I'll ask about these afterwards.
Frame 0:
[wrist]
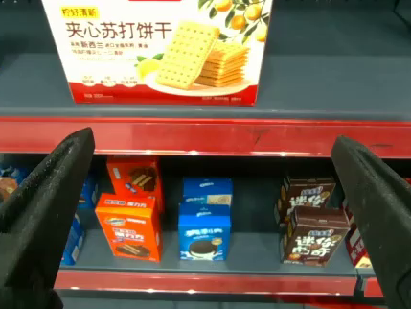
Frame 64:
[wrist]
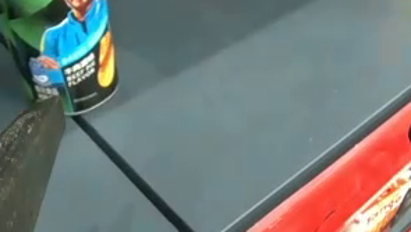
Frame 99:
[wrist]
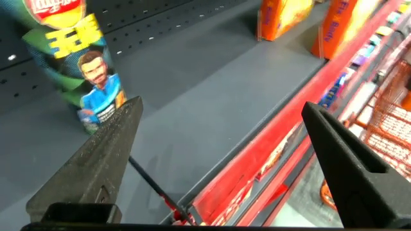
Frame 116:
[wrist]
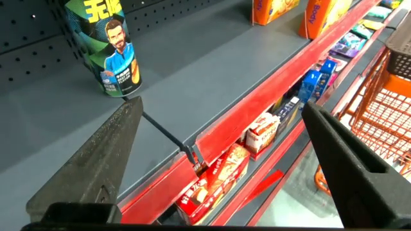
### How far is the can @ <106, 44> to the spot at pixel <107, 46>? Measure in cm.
0.3cm

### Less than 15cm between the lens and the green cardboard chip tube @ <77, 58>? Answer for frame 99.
no

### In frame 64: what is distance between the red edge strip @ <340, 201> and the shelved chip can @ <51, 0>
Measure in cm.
20.3cm

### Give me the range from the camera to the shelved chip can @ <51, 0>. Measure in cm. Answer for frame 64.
25.6cm

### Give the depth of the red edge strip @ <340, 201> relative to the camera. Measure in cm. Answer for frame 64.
28.5cm

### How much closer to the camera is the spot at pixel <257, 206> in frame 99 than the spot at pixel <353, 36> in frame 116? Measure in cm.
46.6cm

